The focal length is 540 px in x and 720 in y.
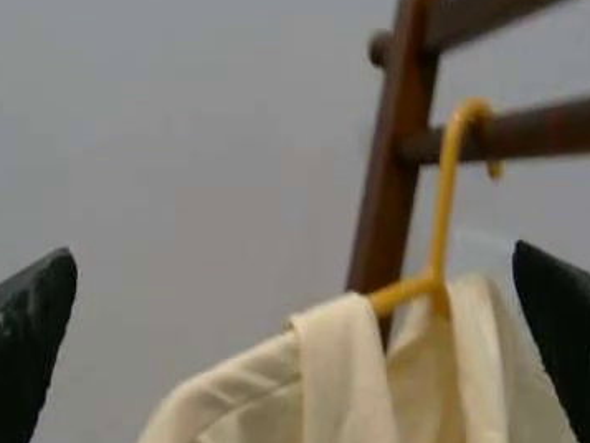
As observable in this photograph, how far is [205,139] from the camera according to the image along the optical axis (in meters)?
0.560

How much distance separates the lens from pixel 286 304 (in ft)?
1.884

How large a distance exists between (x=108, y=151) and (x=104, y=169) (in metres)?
0.014

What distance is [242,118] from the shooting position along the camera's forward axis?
1.851 feet

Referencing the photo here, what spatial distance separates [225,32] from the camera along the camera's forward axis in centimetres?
56.3

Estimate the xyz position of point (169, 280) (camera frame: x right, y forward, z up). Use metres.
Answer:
(-0.131, 0.553, -0.045)

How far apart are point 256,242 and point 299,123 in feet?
0.337

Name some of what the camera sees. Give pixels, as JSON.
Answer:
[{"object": "yellow hanger", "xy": [442, 227]}]

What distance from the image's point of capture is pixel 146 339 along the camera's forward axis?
0.545 meters

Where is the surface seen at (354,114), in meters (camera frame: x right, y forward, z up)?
(0.061, 0.580, 0.083)

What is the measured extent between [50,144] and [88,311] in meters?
0.134

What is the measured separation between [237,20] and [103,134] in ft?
0.535

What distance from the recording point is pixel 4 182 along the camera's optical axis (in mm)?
533

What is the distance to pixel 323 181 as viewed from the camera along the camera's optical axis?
578 mm

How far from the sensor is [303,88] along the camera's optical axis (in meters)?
0.572
